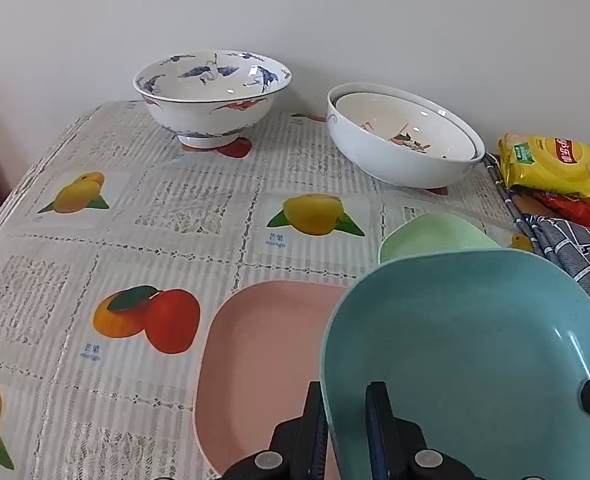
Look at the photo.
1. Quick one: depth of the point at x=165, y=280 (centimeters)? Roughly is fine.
26 cm
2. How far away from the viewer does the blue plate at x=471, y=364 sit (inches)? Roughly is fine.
5 in
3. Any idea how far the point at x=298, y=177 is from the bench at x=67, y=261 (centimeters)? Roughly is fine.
24 cm
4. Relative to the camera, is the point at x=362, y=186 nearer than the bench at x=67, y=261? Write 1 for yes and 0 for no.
0
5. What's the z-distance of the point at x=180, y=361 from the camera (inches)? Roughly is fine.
8 in
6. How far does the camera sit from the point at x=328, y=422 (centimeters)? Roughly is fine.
9 cm
